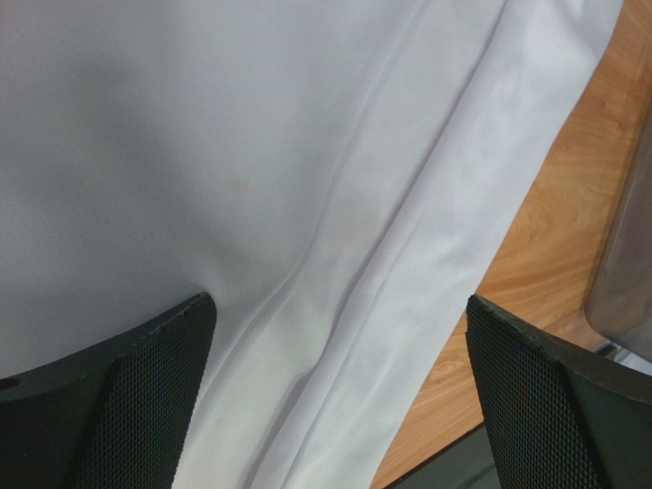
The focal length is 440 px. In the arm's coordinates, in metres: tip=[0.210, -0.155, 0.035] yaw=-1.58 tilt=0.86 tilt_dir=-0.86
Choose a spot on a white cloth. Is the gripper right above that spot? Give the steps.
White cloth: at (271, 153)
Where the gripper would land: (283, 275)
Gap right in the picture ≈ -0.004 m
Gap up in the picture ≈ 0.048 m
Picture right, in the arm's axes = (cos(yaw), sin(yaw)) = (cos(-1.58), sin(-1.58)) = (-0.009, -1.000)
Picture up, in the arm's axes = (-sin(yaw), cos(yaw)) = (1.000, -0.009)
Move = gap right * picture right + gap up * picture up = -0.004 * (-0.009, -1.000) + 0.048 * (1.000, -0.009) = (0.048, 0.004) m
New position = tip + move = (0.210, -0.155) + (0.048, 0.004) = (0.258, -0.151) m
Length of the move = sqrt(0.048^2 + 0.004^2) = 0.048 m
Lined up (within 0.02 m)? 0.048 >= 0.02, so no
